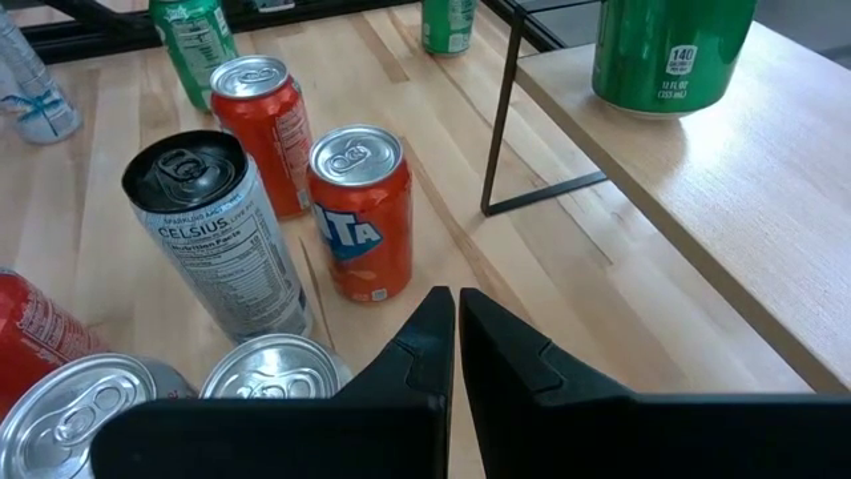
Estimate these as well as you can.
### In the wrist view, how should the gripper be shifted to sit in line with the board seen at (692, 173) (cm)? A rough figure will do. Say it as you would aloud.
right twelve centimetres, then up one centimetre

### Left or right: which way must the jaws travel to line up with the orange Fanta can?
left

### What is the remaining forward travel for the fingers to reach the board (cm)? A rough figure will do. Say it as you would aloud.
eleven centimetres

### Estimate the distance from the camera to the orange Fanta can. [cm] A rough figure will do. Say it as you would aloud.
twenty-five centimetres

